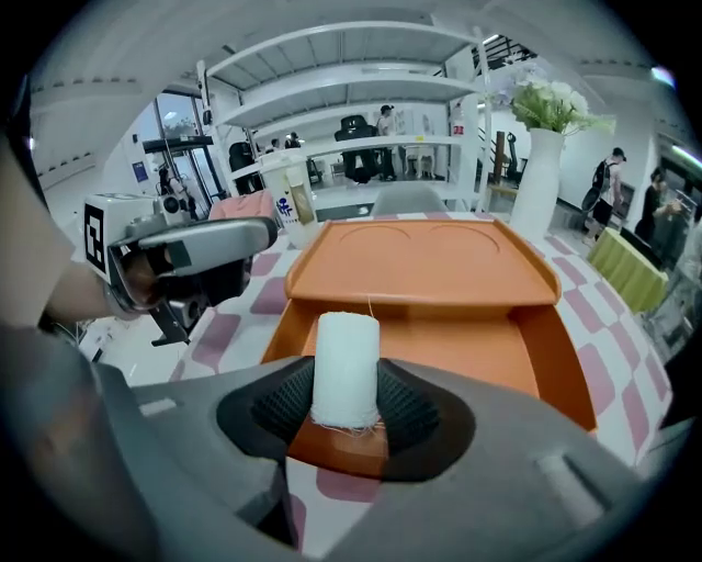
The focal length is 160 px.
the small white cylindrical roll seen at column 344, row 369 / the open orange box seen at column 462, row 345 distance (m) = 0.122
the open orange box seen at column 462, row 345 camera depth (m) = 0.136
pixel column 473, row 190 z distance from camera (m) = 1.365
range to pixel column 240, row 242 (m) = 0.102
pixel column 326, row 333 → pixel column 240, row 242 length (m) = 0.085
larger camera distance pixel column 296, row 235 or the small white cylindrical roll seen at column 344, row 369 = pixel column 296, row 235
lens-to-pixel column 326, row 333 distance (m) = 0.100
